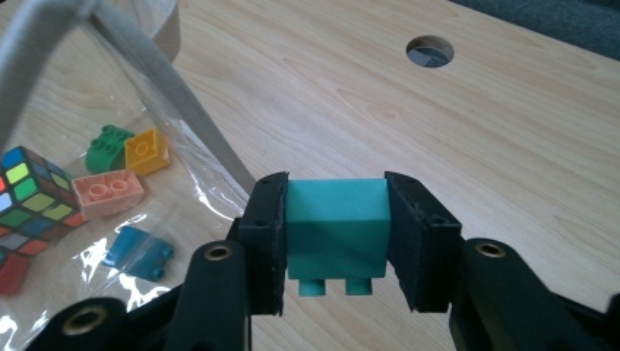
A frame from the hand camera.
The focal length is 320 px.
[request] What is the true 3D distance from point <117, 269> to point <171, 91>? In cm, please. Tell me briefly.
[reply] Going straight from point <117, 269> to point <171, 91> covers 18.2 centimetres.
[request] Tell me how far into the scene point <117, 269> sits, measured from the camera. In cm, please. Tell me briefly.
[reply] Looking through the camera, point <117, 269> is about 23.6 centimetres away.
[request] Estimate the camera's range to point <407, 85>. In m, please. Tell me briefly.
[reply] From the lens, point <407, 85> is about 0.320 metres away.
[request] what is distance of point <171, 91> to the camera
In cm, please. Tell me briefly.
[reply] The z-distance from the camera to point <171, 91> is 11.7 centimetres.
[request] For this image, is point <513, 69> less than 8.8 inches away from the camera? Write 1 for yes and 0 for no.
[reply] 0
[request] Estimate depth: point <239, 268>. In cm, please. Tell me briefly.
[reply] The camera is separated from point <239, 268> by 6.3 centimetres.
